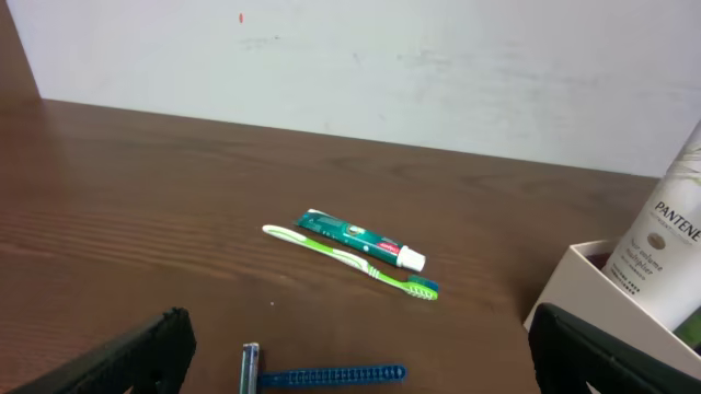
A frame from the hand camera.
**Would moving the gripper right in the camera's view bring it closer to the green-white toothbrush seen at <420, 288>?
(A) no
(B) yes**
(B)

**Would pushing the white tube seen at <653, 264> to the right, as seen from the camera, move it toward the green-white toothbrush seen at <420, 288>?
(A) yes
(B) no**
(B)

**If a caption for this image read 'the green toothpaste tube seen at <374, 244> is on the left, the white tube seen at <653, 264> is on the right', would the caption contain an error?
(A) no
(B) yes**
(A)

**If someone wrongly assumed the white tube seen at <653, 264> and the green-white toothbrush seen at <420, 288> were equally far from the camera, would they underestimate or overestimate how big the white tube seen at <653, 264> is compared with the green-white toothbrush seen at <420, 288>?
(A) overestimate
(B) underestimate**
(A)

